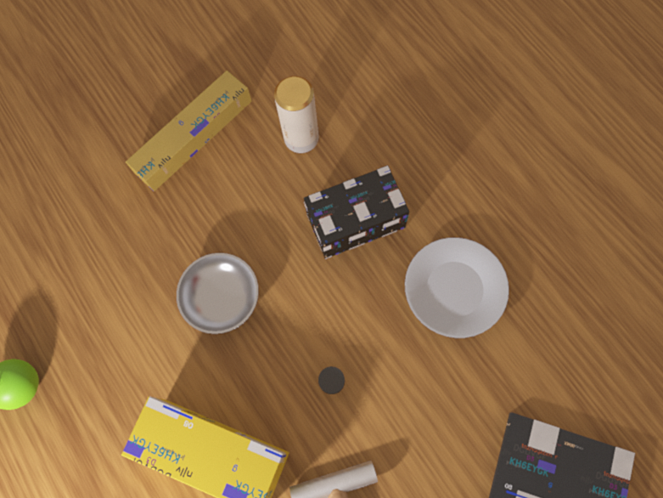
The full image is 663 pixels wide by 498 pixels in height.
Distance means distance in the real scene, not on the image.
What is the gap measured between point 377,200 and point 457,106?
234 millimetres

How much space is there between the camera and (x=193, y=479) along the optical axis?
2.404 feet

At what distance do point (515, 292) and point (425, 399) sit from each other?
19.7cm

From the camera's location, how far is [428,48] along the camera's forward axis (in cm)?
98.6

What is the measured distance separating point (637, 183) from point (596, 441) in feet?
1.242

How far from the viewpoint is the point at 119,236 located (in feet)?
2.979

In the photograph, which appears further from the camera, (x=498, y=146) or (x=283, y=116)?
(x=498, y=146)

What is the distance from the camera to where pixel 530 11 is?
1.000 meters

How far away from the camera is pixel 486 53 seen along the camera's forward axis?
3.213 feet

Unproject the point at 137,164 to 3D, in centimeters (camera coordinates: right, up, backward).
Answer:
(-28.4, 12.4, -89.7)

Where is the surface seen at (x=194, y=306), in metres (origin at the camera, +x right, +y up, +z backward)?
(-0.193, -0.081, -0.864)

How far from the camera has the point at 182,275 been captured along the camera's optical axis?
854mm

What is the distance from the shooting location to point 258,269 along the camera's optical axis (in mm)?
886

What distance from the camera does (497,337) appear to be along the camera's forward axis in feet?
2.773

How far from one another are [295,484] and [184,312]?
273 mm

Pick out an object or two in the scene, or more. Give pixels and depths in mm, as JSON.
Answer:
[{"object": "plate", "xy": [457, 287], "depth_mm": 864}, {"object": "box", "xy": [205, 454], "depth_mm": 741}, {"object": "cap", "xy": [331, 380], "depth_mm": 817}]

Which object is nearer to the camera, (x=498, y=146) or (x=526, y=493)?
(x=526, y=493)

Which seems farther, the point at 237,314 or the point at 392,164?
the point at 392,164
